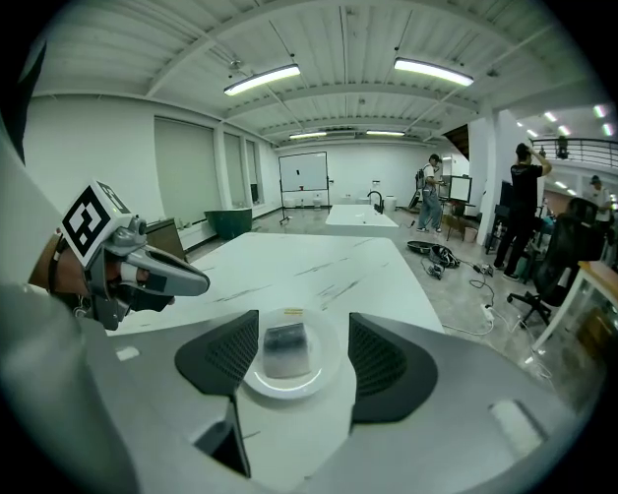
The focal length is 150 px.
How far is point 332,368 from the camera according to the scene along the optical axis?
17.4 cm

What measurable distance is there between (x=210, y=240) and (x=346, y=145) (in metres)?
5.42

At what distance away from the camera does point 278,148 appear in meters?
4.99

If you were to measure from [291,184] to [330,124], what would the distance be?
2.32 m

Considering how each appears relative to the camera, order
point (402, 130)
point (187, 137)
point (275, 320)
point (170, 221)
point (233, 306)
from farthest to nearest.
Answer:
point (402, 130)
point (187, 137)
point (170, 221)
point (233, 306)
point (275, 320)

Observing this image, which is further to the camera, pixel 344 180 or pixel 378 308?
pixel 344 180

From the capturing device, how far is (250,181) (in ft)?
14.51

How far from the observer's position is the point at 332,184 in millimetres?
5384

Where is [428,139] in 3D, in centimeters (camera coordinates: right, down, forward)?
(406.7, -358.6, 348.5)

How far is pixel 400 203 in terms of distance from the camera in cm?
511.5

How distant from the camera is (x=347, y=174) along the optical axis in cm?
511.6

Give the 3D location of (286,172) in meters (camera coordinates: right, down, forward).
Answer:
(-0.562, -1.893, 3.495)

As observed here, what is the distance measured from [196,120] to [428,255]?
4997 mm

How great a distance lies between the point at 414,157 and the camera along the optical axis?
4.30 metres

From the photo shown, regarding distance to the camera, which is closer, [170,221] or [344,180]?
[170,221]

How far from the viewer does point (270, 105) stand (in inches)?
90.11

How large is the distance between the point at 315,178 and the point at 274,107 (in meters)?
2.05

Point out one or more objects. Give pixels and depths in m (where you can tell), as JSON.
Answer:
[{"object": "plate", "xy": [328, 379]}, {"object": "block", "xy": [285, 347], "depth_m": 0.190}]
